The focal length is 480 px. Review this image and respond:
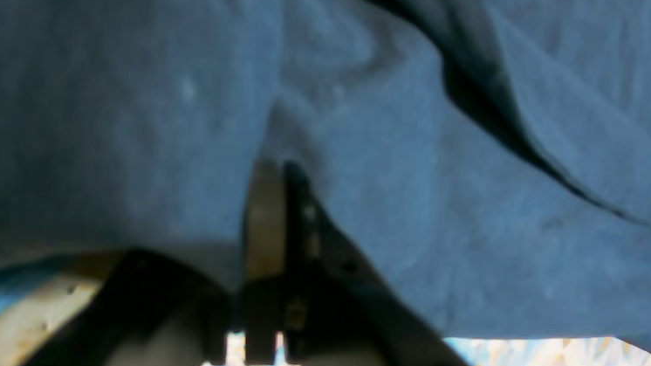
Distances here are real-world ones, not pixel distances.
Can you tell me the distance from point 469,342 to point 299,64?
0.132 metres

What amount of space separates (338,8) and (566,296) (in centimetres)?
16.6

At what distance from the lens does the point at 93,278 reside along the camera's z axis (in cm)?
11.1

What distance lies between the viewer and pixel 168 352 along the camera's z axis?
81 millimetres

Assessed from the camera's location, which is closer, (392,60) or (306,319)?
(306,319)

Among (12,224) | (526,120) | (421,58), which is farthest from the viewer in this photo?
(526,120)

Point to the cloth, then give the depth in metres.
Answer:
(389, 121), 0.155 metres

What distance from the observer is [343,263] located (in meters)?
0.087

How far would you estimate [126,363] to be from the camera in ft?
0.213

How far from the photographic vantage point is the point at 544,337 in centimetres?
22.5

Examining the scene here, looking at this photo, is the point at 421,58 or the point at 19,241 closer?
the point at 19,241

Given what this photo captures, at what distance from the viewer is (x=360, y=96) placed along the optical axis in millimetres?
147

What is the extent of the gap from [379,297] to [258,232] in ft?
0.092

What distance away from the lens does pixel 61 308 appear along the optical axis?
10.7 cm

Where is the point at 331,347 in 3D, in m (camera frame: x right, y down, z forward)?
(0.001, 0.030, 0.084)

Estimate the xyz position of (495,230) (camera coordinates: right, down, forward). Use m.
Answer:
(0.064, 0.019, 0.194)

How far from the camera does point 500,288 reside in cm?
19.8

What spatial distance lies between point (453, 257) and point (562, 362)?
0.134 m
